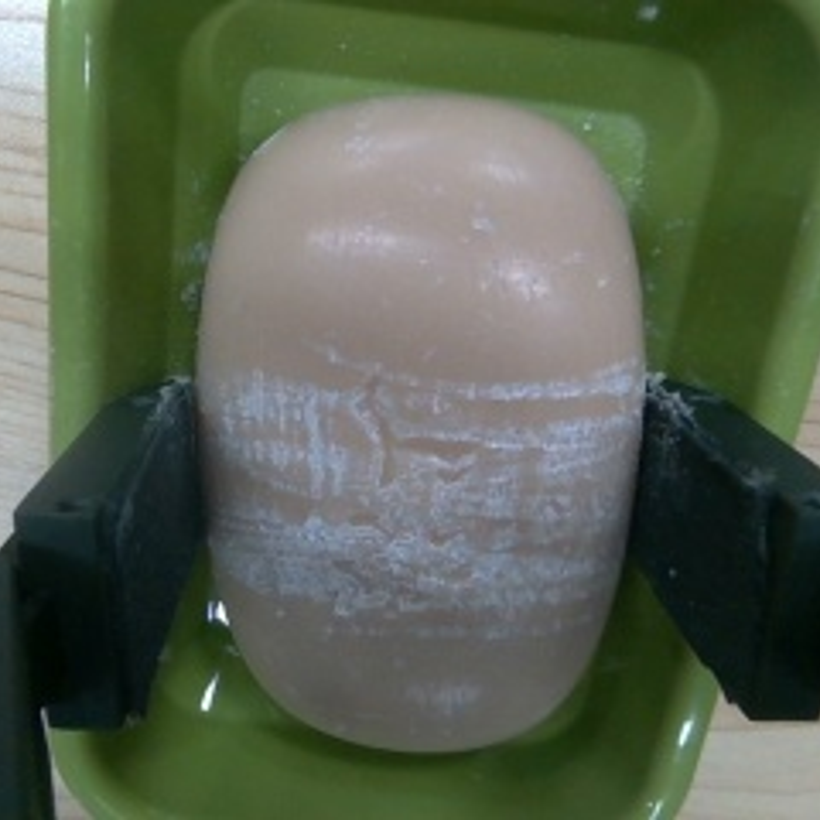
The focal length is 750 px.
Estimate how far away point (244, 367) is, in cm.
7.6
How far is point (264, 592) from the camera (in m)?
0.084
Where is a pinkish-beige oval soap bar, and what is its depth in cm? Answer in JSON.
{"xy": [421, 326], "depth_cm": 7.1}
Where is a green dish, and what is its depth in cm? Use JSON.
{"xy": [722, 93], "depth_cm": 9.5}
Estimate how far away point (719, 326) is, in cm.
9.1
